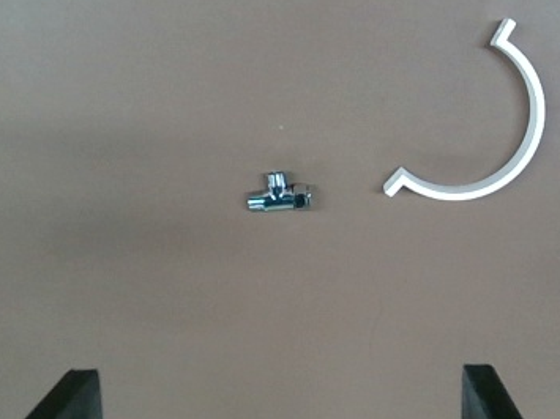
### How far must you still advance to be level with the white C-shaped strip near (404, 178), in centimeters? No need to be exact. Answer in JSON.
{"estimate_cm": 41}

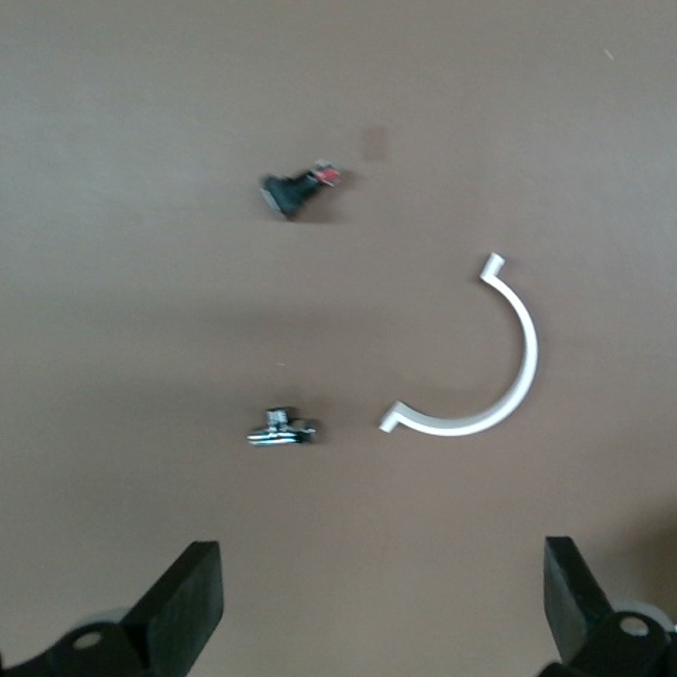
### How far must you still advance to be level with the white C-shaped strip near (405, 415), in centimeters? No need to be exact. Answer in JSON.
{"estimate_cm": 35}

